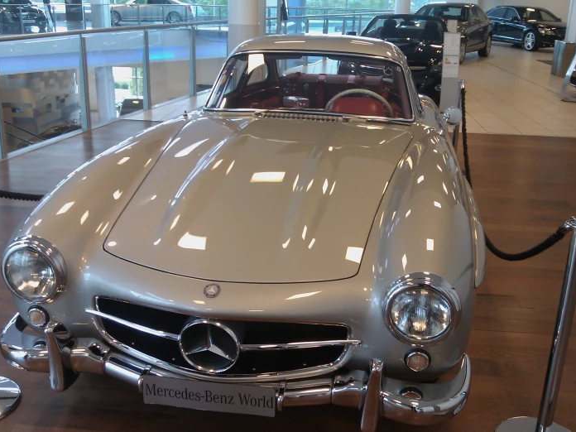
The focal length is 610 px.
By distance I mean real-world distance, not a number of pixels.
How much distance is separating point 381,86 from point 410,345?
2036 mm

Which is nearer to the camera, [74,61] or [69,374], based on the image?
[69,374]

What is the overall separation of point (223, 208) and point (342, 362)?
30.4 inches

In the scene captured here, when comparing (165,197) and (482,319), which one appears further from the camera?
(482,319)

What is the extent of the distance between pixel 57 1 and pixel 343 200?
45.4ft

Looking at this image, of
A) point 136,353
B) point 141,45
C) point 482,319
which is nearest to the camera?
point 136,353

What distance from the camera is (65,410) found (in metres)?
2.49

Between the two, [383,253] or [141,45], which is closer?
[383,253]

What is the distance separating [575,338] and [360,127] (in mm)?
1552

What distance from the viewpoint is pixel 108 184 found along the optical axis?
2592 millimetres

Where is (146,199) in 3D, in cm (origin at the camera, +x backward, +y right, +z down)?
(-251, -58, -7)

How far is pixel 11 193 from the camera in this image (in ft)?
10.00

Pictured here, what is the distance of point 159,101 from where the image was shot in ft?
32.3

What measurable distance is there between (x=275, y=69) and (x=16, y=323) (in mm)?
2285

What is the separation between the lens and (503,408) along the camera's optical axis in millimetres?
2568

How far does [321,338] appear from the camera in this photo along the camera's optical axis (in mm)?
2056

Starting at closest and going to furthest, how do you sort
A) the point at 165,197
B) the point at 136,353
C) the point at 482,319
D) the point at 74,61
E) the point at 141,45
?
1. the point at 136,353
2. the point at 165,197
3. the point at 482,319
4. the point at 74,61
5. the point at 141,45

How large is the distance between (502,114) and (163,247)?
8.23m

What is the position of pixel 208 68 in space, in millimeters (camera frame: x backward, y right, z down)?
(-11002, -1437, -2658)

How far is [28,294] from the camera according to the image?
7.10ft

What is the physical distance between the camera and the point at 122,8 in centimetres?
1481

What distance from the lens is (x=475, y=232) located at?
2457mm

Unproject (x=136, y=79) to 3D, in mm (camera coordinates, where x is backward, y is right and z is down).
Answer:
(-9648, -2386, -2164)
